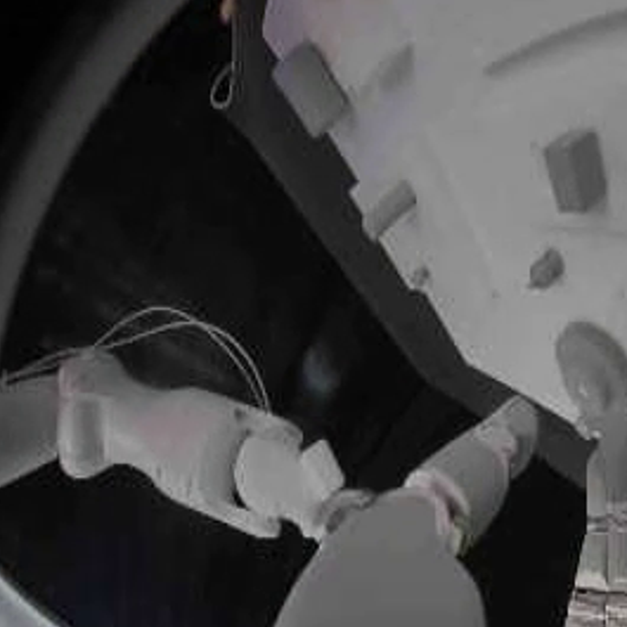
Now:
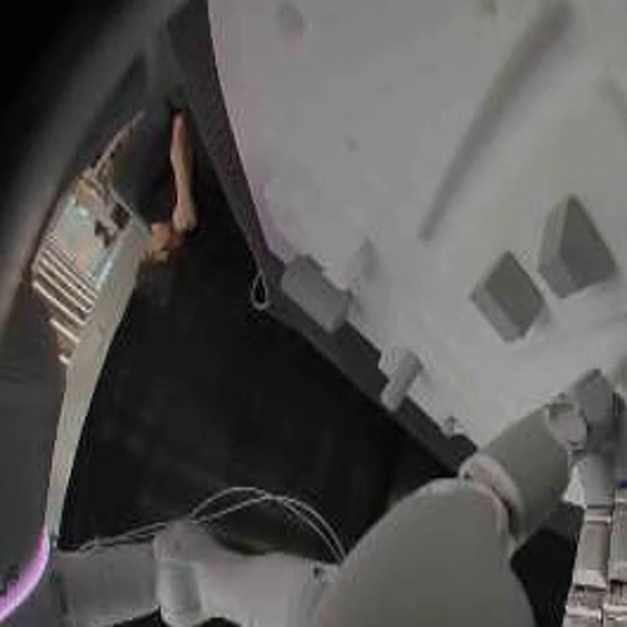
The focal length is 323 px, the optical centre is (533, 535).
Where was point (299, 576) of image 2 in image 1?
[216, 416]
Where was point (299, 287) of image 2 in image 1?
[293, 79]
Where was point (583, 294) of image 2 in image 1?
out of view
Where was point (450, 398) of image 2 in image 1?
[433, 245]
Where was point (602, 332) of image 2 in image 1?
out of view
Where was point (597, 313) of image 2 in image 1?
out of view
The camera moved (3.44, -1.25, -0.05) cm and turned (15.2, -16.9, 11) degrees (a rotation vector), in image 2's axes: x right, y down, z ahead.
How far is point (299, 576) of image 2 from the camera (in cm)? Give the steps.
In image 1: (216, 416)
Lens distortion: too large to triangulate
Estimated depth ≈ 33.2 cm
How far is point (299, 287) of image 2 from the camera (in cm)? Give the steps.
In image 1: (293, 79)
Lens distortion: too large to triangulate
Estimated depth ≈ 18.8 cm
